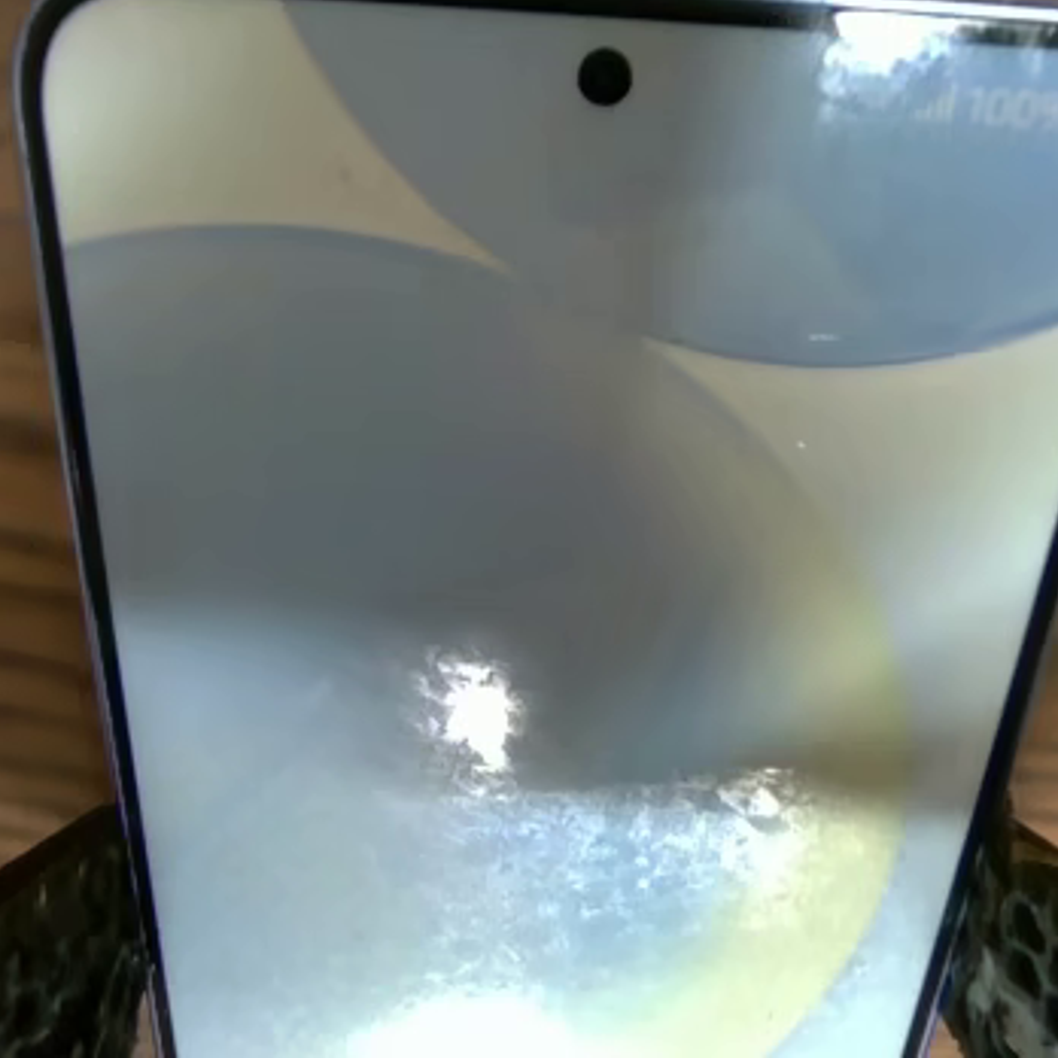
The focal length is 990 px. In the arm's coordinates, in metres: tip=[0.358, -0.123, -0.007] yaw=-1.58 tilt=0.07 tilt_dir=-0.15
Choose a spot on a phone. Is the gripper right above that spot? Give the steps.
Phone: pixel (597, 296)
Spot straight below the gripper: (556, 862)
Error right in the image ~ 0.003 m
Error up in the image ~ 0.054 m
Image right, in the arm's axes = (cos(yaw), sin(yaw)) = (cos(-1.58), sin(-1.58)) = (-0.009, -1.000)
Image up, in the arm's axes = (-sin(yaw), cos(yaw)) = (1.000, -0.009)
Move = error right * image right + error up * image up = 0.003 * (-0.009, -1.000) + 0.054 * (1.000, -0.009) = (0.054, -0.003) m
Target = tip + move = (0.358, -0.123) + (0.054, -0.003) = (0.412, -0.126) m
Distance to move = sqrt(0.054**2 + (-0.003)**2) = 0.054 m
Lined up (within 0.02 m)? 0.054 >= 0.02, so no
